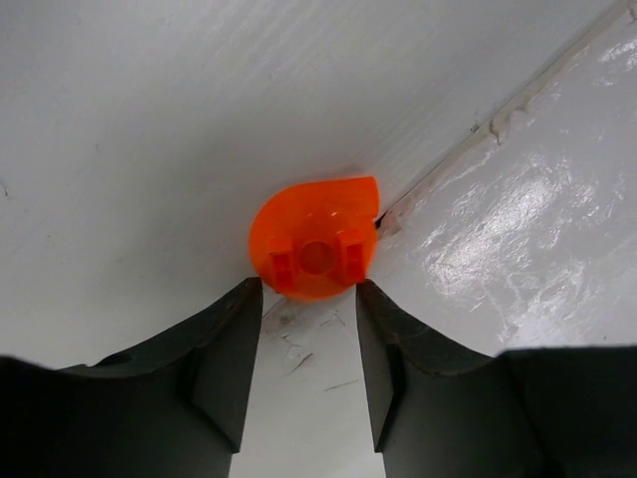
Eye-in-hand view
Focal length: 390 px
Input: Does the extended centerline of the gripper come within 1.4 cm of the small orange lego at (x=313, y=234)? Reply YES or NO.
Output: NO
